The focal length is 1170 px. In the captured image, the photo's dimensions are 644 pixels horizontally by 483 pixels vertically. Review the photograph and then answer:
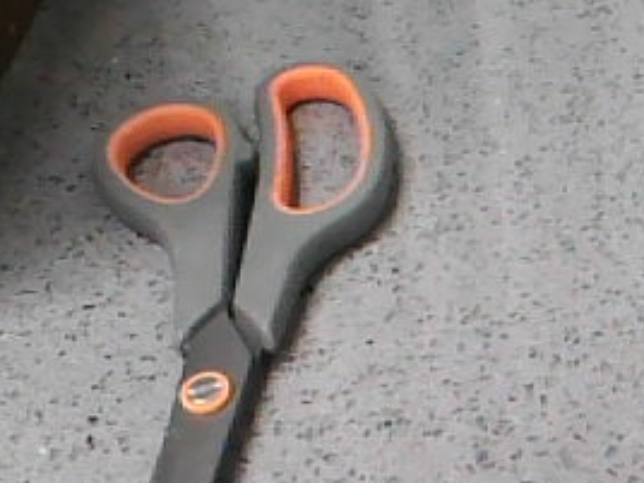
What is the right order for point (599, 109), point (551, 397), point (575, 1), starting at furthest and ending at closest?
point (575, 1)
point (599, 109)
point (551, 397)

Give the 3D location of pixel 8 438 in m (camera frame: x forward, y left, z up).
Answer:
(0.261, 0.067, -0.042)

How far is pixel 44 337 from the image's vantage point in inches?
11.15

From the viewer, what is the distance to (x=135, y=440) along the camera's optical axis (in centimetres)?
25.5

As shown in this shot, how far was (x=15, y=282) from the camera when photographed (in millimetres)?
299

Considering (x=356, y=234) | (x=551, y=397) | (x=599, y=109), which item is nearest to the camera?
(x=551, y=397)

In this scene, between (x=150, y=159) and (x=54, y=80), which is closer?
(x=150, y=159)

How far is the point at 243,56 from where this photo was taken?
1.193ft

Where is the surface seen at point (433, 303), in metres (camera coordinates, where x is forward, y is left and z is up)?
(0.271, -0.026, -0.014)

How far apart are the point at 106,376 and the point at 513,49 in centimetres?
15.5

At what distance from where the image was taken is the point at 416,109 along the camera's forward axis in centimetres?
33.0

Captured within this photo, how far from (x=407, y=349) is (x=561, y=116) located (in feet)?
0.305

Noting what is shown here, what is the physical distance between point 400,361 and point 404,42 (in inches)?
5.17

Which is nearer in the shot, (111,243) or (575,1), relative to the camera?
(111,243)

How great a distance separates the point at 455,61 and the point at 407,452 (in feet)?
0.473

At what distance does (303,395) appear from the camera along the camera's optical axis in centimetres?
25.6

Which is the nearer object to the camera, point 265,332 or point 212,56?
point 265,332

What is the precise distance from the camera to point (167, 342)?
0.904ft

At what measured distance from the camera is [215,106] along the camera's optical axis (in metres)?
0.325

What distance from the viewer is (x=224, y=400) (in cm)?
24.7

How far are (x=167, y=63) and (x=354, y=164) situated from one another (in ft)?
0.270

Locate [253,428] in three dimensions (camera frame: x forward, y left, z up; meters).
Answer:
(0.251, 0.014, -0.040)

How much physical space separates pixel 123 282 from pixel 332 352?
0.197 ft
